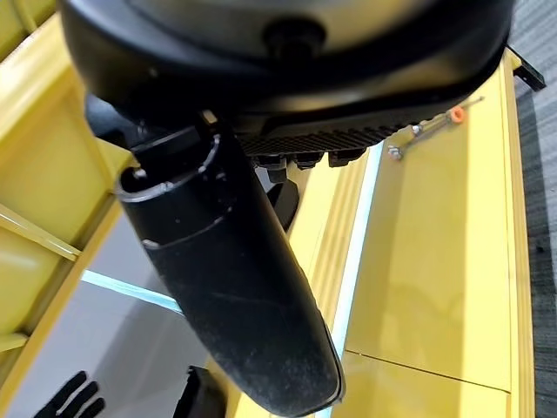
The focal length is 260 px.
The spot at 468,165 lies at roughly 24 in from the camera.
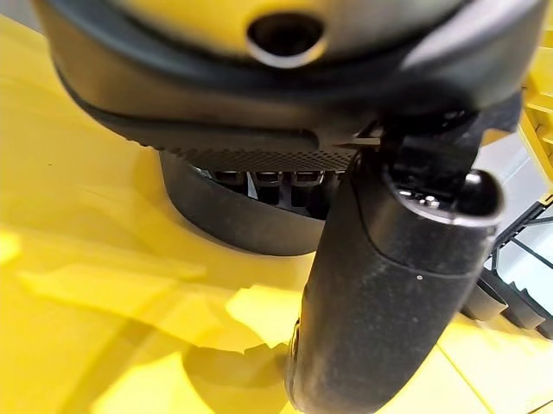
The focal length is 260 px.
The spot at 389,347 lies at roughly 3 in from the camera.
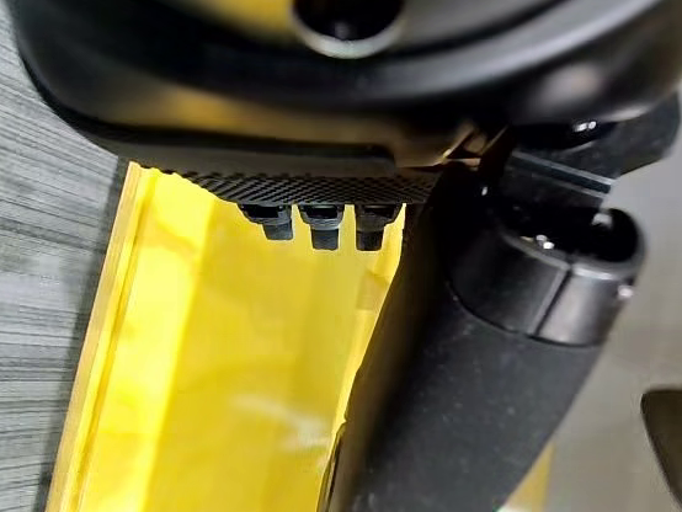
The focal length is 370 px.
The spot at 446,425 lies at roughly 3 in from the camera.
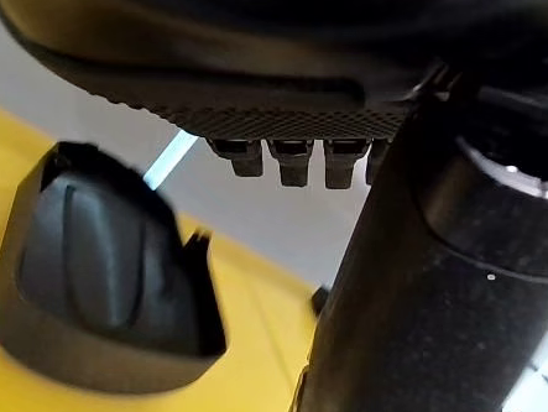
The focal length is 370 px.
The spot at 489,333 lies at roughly 3 in from the camera.
